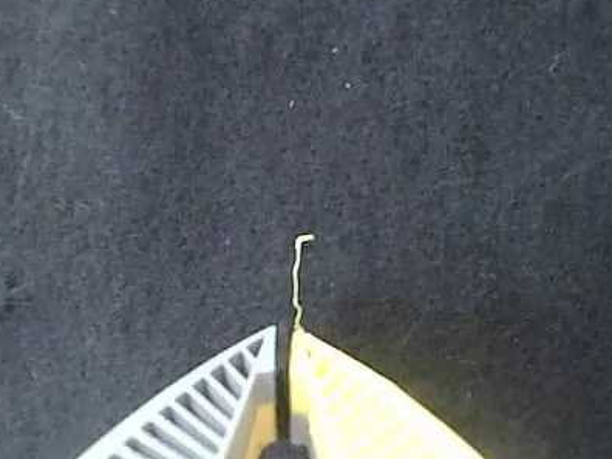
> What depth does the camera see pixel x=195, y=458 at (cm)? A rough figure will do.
10
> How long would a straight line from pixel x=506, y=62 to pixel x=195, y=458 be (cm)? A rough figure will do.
9
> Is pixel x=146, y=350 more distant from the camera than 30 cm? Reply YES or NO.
NO
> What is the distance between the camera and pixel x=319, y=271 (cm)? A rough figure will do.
14
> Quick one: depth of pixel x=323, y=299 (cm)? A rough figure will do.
14
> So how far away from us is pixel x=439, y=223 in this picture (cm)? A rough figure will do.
13
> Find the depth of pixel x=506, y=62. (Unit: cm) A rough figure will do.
13
